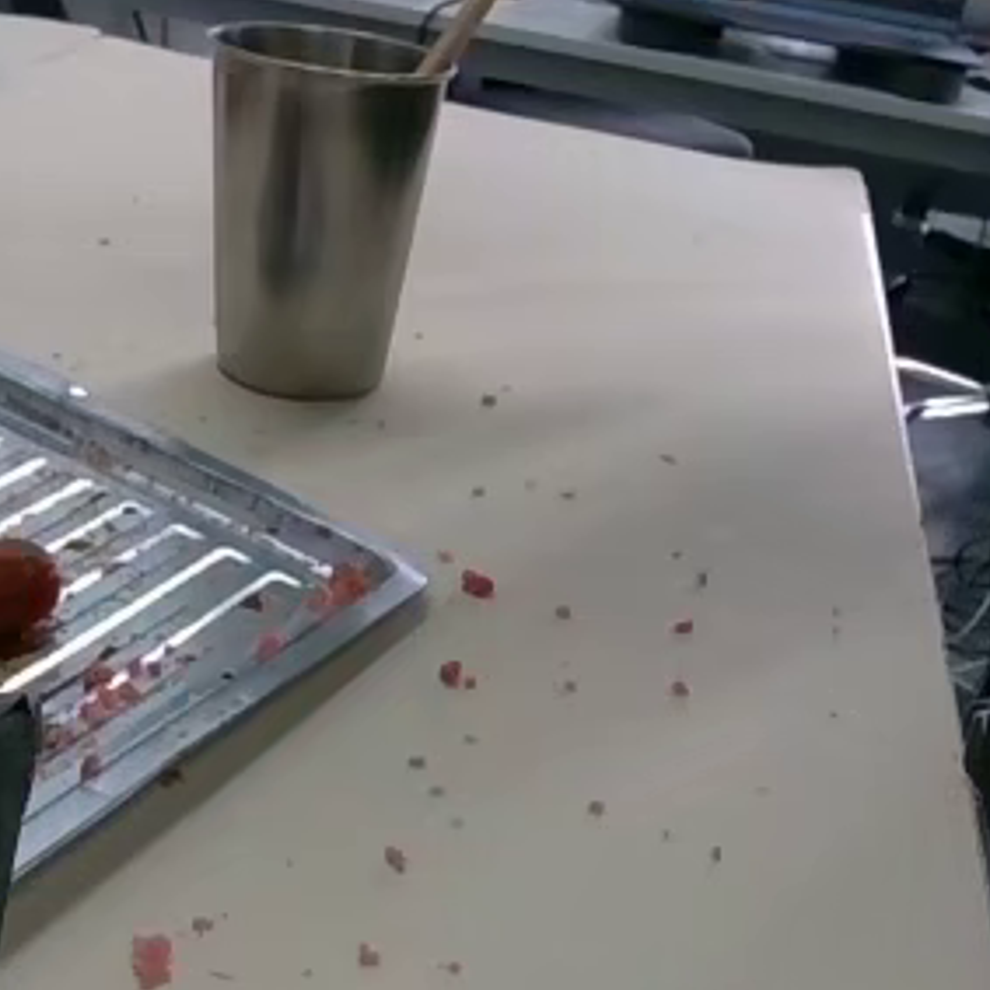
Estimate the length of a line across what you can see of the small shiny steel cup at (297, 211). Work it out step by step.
Physical span ≈ 5.4 cm
Edge pixels: (215, 211), (418, 211)
Apparent span = 418 - 215 = 203 px
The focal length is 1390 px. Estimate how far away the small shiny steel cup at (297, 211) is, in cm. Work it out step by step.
Distance = focal length * physical span / apparent span = 1390 * 5.4 / 203 = 37.0 cm
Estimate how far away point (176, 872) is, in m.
0.213
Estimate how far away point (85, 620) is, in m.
0.264
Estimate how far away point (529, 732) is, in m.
0.259
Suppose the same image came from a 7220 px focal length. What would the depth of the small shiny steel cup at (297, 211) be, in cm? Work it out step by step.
Distance = focal length * physical span / apparent span = 7220 * 5.4 / 203 = 192.1 cm
